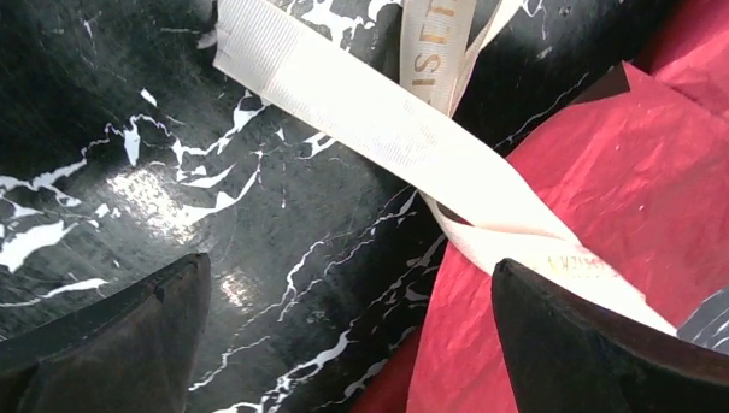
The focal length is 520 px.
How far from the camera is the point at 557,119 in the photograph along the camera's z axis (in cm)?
18.9

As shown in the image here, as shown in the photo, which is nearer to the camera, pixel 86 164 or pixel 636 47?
pixel 86 164

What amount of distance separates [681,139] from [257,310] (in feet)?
0.65

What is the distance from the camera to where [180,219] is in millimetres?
184

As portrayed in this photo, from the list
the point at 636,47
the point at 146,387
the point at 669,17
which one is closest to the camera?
the point at 146,387

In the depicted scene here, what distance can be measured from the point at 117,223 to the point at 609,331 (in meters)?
0.15

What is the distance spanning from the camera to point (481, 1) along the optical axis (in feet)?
0.65

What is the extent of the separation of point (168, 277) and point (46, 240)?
69 millimetres

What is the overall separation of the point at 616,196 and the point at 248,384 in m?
0.19

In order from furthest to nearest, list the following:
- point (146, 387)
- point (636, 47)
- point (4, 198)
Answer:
point (636, 47) > point (4, 198) > point (146, 387)

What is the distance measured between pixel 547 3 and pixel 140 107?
0.530 ft

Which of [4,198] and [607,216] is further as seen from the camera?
[607,216]

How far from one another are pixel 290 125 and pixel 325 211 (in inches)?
1.61

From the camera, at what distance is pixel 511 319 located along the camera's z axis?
13.5 centimetres

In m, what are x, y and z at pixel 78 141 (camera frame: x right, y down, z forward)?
(-0.087, -0.020, 0.157)

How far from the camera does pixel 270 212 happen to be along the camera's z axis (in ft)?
0.65

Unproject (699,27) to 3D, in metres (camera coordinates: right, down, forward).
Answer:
(0.135, -0.073, 0.211)

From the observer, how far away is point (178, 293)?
0.13 meters

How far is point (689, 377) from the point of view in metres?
0.07

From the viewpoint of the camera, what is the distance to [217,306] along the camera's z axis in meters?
0.21

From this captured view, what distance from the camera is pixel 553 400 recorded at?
0.350 feet

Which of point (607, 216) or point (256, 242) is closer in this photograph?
point (256, 242)

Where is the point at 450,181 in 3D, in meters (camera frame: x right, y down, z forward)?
(0.030, -0.009, 0.185)
